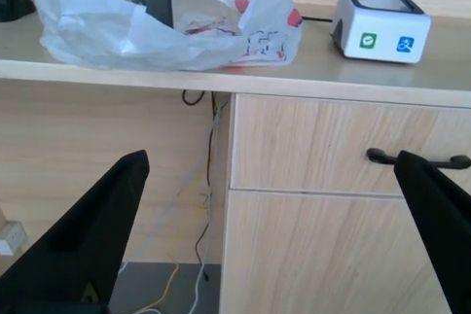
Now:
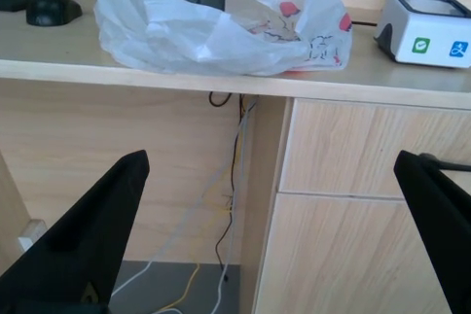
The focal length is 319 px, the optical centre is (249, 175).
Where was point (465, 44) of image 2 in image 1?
[411, 39]
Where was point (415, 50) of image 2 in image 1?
[362, 45]
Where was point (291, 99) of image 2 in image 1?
[234, 95]
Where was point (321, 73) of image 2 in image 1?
[263, 68]
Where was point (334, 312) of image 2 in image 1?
[300, 310]
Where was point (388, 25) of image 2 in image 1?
[340, 21]
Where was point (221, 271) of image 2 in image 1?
[198, 271]
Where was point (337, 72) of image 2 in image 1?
[281, 67]
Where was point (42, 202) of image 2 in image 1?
[17, 204]
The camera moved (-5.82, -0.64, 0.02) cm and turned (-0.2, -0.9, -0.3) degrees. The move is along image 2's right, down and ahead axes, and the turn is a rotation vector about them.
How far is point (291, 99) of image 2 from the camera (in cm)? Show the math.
Same point in image 1: (234, 95)
Lens distortion: small
Corrected for the turn = (234, 95) rotated by (0.2, 0.9, 0.3) degrees = (239, 94)
Shift in x = 239 - 291 = -52 px
Pixels from centre = 239 - 249 = -10 px
Depth = (focal length · move right - pixels from centre · move ahead) / shift = (319 · (-5.82) - (-10) · 0.02) / (-52) = (-1856.58 - (-0.2)) / (-52) = -1856.38 / (-52) = 35.7 cm
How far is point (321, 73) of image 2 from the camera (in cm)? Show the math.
Same point in image 1: (263, 68)
Lens distortion: small
Corrected for the turn = (263, 68) rotated by (0.2, 0.9, 0.3) degrees = (269, 67)
Shift in x = 269 - 321 = -52 px
Pixels from centre = 269 - 249 = 20 px
Depth = (focal length · move right - pixels from centre · move ahead) / shift = (319 · (-5.82) - 20 · 0.02) / (-52) = (-1856.58 - 0.4) / (-52) = -1856.98 / (-52) = 35.7 cm
